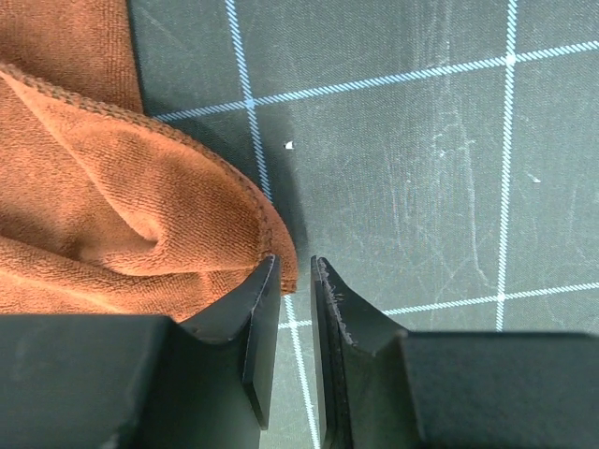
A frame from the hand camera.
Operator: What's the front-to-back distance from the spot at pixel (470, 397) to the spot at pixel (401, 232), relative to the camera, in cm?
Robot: 13.7 cm
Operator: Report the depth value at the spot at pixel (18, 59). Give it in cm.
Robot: 13.7 cm
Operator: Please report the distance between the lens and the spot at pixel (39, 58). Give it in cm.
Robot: 13.8 cm
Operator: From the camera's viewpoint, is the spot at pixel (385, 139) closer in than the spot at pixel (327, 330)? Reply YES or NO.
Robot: NO
